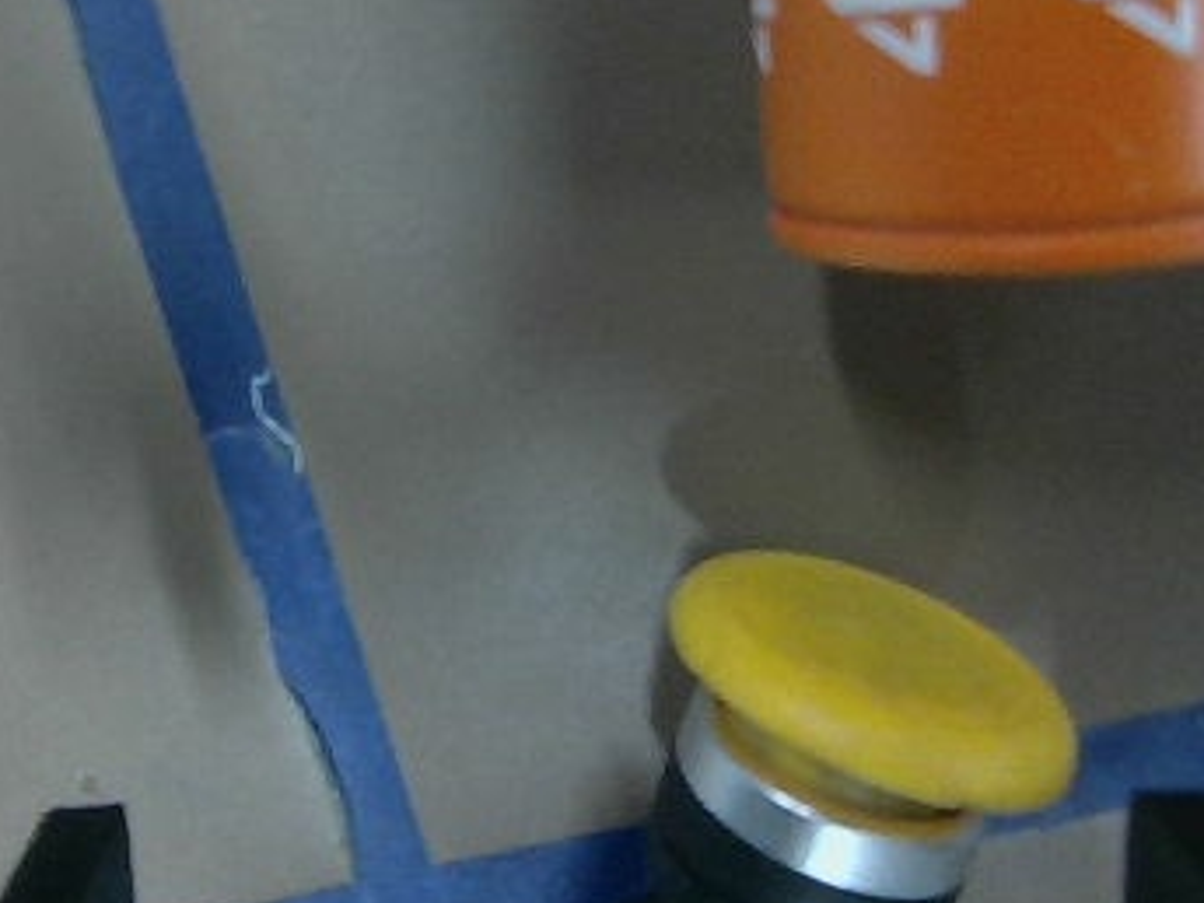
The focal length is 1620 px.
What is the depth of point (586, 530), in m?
0.17
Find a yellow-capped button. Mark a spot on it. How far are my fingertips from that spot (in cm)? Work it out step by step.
Where the fingertips would meet: at (614, 837), depth ≈ 16.0 cm
Yellow-capped button: at (834, 659), depth ≈ 14.5 cm
Ahead = object depth − fingertip depth = 14.5 − 16.0 = -1.5 cm
Right of the fingertips ≈ 1.8 cm
Down from the fingertips ≈ -2.1 cm
Straight-line distance = √(ahead² + right² + down²) = √((-1.5)² + 1.8² + (-2.1)²) = 3.1 cm
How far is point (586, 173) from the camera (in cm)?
16.5
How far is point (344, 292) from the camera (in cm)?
17.1
